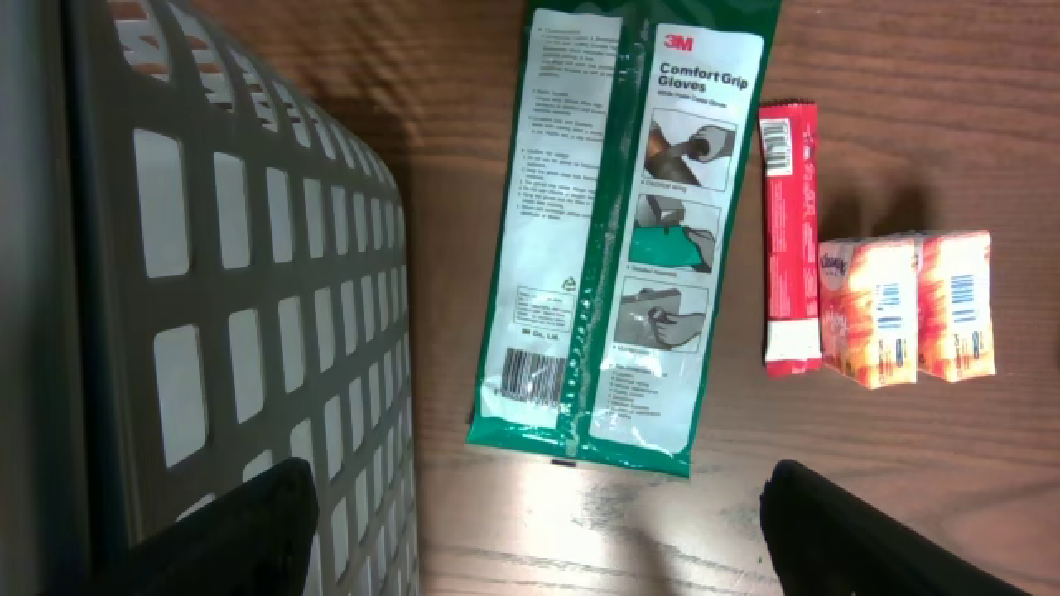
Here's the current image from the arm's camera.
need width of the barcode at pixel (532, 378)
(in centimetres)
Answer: 3.4 cm, roughly.
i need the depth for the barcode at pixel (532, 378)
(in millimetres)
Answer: The barcode at pixel (532, 378) sits about 323 mm away.
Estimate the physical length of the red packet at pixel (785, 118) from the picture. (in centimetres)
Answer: Roughly 15.6 cm.
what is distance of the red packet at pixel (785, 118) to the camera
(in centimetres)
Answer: The red packet at pixel (785, 118) sits about 30.2 cm away.
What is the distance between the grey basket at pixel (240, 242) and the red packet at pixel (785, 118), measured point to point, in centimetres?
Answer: Straight line: 28.8 cm.
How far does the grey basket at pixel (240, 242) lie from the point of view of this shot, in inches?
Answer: Maybe 5.1 in.
